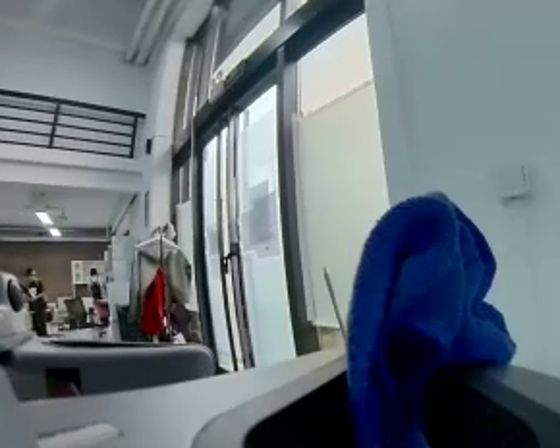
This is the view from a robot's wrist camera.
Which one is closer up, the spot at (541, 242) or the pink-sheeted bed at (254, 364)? Not in the image
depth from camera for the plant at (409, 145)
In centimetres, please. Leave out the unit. No plant in view
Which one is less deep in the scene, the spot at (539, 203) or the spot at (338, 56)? spot at (539, 203)
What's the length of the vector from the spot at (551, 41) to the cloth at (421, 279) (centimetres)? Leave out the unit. 81.2
